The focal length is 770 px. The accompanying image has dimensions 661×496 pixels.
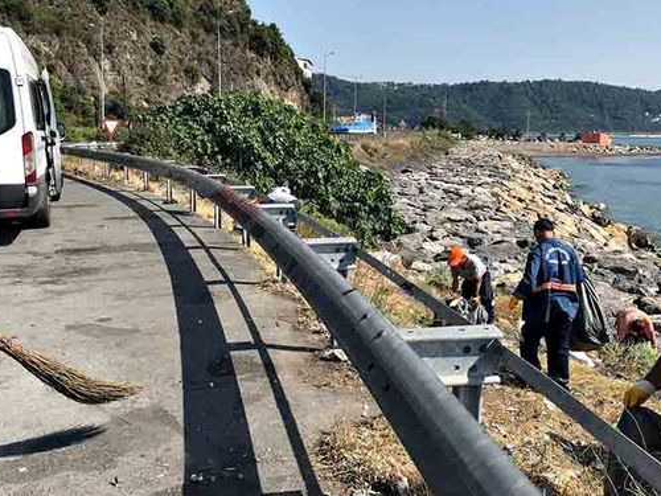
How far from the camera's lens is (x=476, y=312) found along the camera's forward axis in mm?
7954

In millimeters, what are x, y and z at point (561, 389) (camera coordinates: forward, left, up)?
(3020, -896, -549)

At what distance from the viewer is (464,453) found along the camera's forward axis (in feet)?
7.80

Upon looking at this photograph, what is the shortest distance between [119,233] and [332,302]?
668 centimetres

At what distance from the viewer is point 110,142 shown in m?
24.9

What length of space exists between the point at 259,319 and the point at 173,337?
72 cm

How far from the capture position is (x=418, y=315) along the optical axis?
23.7 ft

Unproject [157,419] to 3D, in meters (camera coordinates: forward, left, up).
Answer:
(4.21, 0.94, -0.94)

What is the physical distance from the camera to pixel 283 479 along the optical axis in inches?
139

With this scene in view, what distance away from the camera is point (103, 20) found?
68.4 meters

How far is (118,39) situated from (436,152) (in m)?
32.0

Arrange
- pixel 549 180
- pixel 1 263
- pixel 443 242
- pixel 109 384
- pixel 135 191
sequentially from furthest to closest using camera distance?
1. pixel 549 180
2. pixel 443 242
3. pixel 135 191
4. pixel 1 263
5. pixel 109 384

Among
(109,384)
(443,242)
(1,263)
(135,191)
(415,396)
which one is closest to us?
(415,396)

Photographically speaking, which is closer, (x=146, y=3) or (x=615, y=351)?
(x=615, y=351)

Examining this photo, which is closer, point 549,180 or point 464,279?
point 464,279

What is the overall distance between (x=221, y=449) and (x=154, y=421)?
21.7 inches

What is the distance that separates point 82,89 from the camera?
60861 mm

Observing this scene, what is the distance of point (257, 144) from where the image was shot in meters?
18.1

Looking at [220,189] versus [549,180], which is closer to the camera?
[220,189]

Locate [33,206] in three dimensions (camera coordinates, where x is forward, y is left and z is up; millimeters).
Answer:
(9119, 3517, 486)

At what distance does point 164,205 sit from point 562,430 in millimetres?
9624

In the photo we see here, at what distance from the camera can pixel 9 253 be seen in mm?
8812

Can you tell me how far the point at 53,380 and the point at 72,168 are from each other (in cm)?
1920
